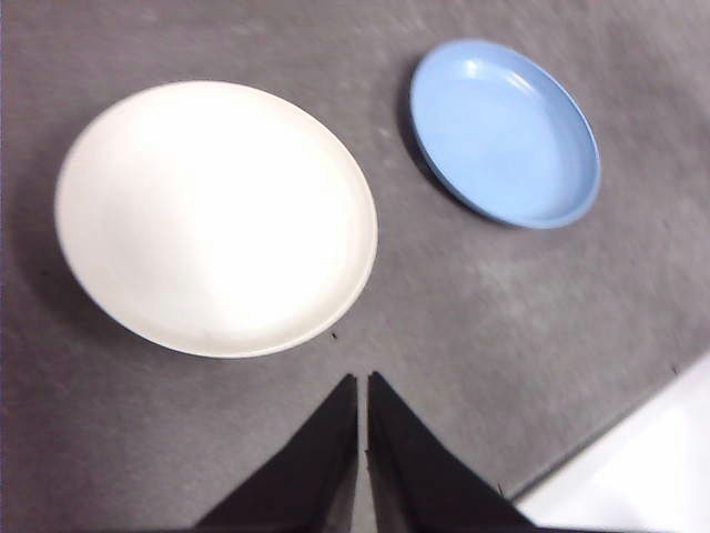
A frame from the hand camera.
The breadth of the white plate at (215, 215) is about 20.4cm.
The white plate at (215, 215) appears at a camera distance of 34.8cm.
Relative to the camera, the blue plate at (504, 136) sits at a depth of 48.9cm.
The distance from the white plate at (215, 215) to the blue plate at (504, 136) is 29.2cm.
